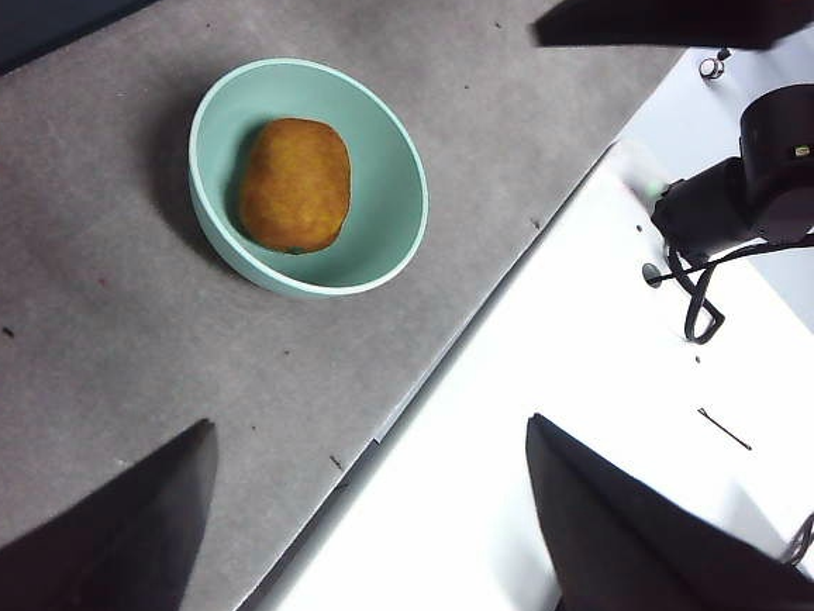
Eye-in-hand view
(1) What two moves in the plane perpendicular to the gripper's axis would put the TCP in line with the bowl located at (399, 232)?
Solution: Right: 0.5 in and down: 0.8 in
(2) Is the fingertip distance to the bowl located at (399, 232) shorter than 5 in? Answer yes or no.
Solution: No
